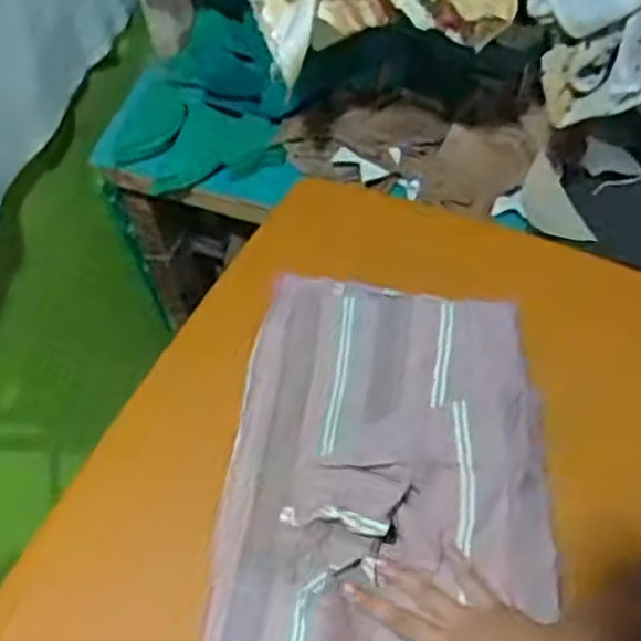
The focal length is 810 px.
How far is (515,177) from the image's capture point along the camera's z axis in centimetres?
88.3

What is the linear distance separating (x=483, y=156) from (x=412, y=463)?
0.456 meters

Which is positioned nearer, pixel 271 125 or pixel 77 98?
pixel 271 125

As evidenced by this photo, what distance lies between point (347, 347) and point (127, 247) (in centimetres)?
63.5

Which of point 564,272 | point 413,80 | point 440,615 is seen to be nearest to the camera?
point 440,615

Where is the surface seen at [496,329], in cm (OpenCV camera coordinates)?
(14.8, 0.8, 66.3)

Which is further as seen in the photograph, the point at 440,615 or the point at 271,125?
the point at 271,125

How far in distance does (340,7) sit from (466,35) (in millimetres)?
118

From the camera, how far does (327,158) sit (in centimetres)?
91.2

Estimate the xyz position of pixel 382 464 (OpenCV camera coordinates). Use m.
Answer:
(0.046, 0.104, 0.579)

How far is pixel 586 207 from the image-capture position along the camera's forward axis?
873mm

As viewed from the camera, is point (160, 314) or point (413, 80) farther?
point (160, 314)

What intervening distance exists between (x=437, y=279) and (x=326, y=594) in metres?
0.323

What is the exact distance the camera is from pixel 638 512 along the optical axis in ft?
2.440

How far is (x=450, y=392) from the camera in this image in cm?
62.7

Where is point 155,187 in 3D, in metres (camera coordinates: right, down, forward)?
(-0.190, -0.154, 0.959)

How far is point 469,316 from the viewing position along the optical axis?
66.5 centimetres

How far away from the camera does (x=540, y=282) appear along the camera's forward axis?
726 millimetres

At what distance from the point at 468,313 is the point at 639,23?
0.849 ft

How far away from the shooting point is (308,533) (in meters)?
0.560

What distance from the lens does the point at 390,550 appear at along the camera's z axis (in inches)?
22.12

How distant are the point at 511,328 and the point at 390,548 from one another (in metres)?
0.216

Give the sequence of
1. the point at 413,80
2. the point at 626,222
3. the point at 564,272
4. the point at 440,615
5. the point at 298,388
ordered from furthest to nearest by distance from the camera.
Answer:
the point at 413,80
the point at 626,222
the point at 564,272
the point at 298,388
the point at 440,615
